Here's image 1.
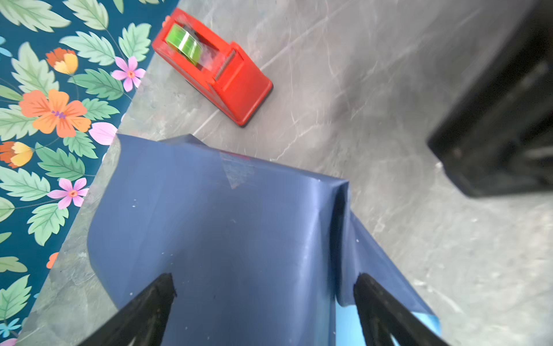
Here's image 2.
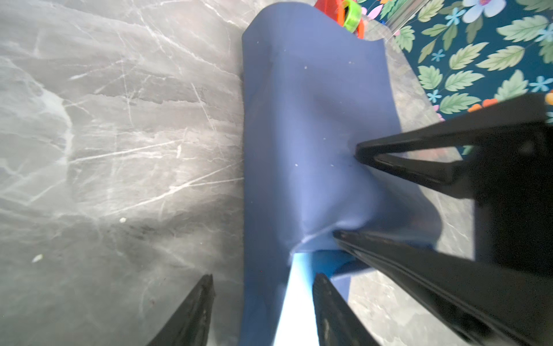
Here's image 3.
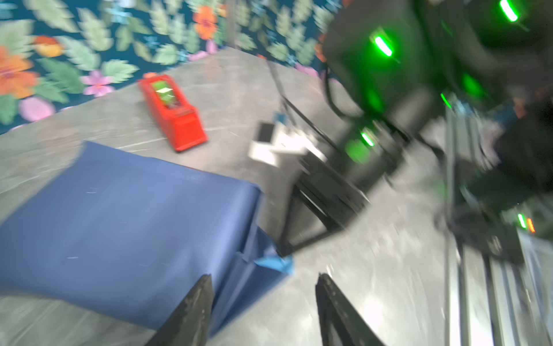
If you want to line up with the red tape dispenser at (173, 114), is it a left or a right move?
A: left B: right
A
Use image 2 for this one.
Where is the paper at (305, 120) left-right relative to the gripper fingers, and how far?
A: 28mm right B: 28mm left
A
